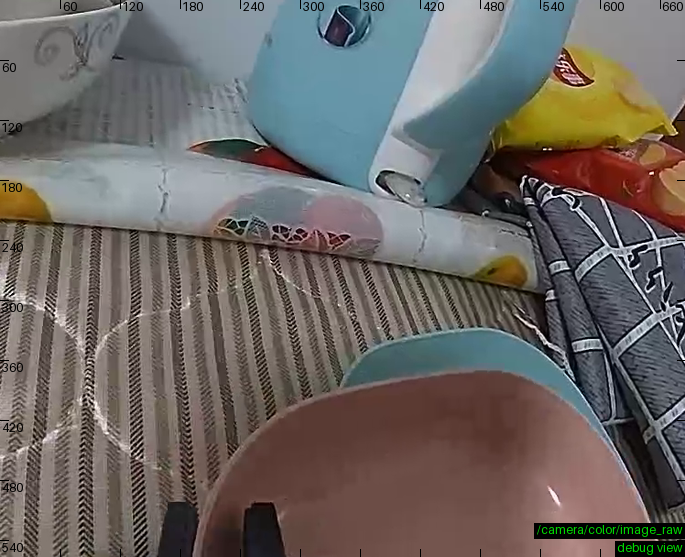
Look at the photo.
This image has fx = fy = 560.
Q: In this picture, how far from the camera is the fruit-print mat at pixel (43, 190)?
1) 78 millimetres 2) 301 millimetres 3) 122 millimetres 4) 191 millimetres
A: 4)
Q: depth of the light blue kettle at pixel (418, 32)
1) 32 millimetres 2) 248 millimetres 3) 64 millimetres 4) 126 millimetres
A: 2)
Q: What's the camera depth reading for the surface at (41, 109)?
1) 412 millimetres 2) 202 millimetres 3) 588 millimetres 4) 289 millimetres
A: 2)
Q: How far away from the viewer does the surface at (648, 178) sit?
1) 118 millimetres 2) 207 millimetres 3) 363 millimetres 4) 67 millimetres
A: 3)
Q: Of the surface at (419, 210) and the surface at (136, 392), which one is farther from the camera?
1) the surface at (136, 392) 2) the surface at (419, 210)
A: 2)
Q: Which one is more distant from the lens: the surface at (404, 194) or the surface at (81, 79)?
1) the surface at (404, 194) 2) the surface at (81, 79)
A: 1)
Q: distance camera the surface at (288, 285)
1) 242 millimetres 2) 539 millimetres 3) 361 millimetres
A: 1)
